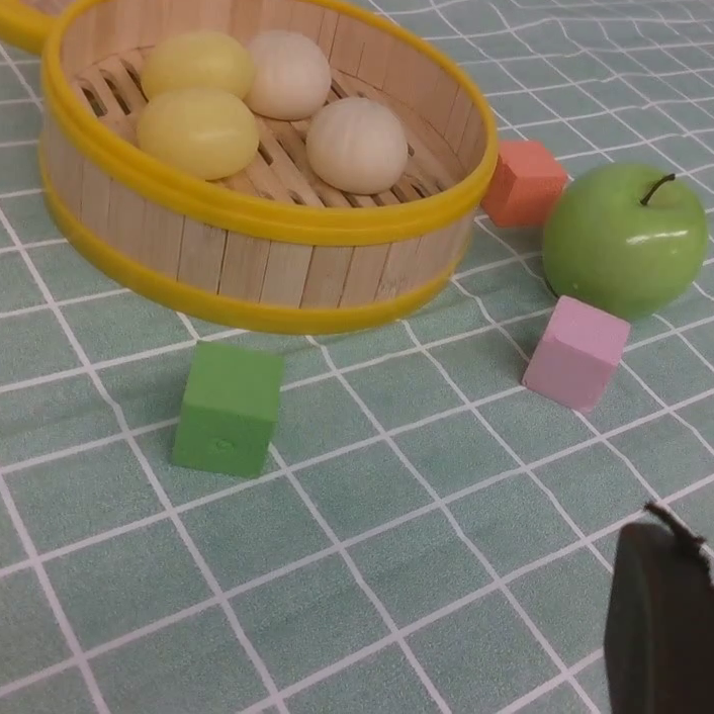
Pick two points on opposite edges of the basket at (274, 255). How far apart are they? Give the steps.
Physical size: about 20.9 cm
Edge pixels: (39, 159), (496, 159)
Size in the image = 496 - 39 = 457 px
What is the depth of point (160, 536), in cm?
31.8
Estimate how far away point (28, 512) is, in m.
0.312
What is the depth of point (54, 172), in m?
0.405
